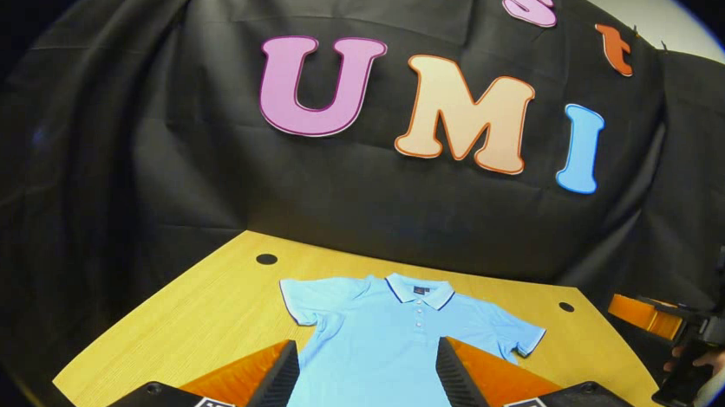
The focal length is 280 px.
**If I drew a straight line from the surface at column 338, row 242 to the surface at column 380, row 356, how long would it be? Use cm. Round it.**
39

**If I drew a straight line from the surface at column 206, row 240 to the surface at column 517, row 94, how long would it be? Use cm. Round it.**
95

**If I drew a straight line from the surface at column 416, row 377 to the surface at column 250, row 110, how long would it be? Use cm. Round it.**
74

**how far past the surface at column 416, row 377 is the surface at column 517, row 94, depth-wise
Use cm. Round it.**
24

